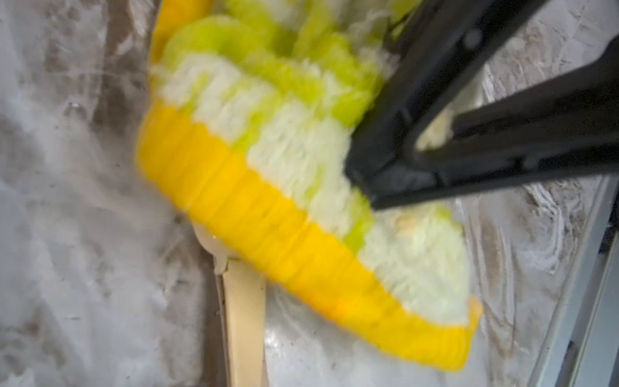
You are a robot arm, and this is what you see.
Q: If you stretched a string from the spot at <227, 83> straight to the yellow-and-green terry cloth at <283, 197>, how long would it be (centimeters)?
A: 2.3 cm
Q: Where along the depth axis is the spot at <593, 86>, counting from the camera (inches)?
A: 3.6 in
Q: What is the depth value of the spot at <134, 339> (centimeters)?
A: 8.3 cm
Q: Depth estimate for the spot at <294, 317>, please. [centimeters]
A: 11.0 cm
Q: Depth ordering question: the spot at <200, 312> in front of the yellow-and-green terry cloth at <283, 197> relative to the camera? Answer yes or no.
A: No
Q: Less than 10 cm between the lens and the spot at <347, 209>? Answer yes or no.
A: Yes
